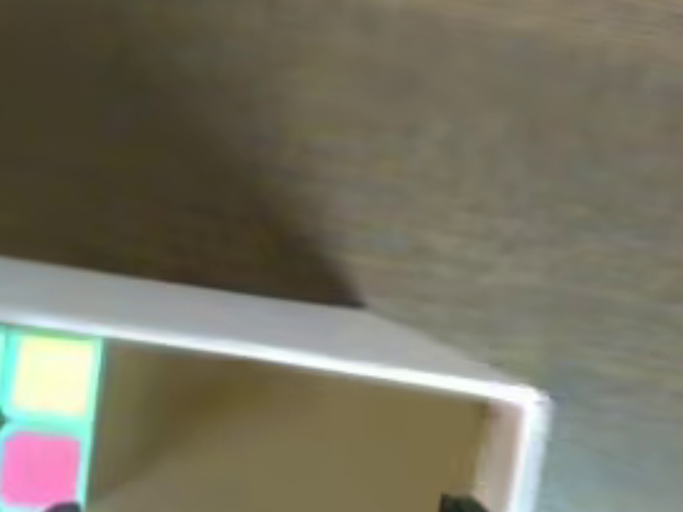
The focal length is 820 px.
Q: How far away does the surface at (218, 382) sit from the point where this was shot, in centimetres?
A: Approximately 22.1 centimetres.
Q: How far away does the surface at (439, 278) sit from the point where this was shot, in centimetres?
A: Approximately 23.9 centimetres.
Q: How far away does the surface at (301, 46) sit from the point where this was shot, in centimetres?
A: Approximately 22.5 centimetres.
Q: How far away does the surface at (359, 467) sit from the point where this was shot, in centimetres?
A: Approximately 23.4 centimetres.
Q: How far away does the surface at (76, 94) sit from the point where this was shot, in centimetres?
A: Approximately 21.2 centimetres.
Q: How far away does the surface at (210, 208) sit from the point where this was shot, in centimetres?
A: Approximately 22.2 centimetres.
